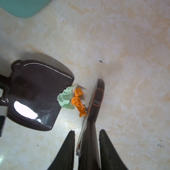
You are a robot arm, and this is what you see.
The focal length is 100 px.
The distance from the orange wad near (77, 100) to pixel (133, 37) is 23.1 cm.
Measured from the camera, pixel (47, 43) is 25.2 cm away.
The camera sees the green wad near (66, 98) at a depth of 26.9 cm.
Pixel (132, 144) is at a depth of 31.2 cm.
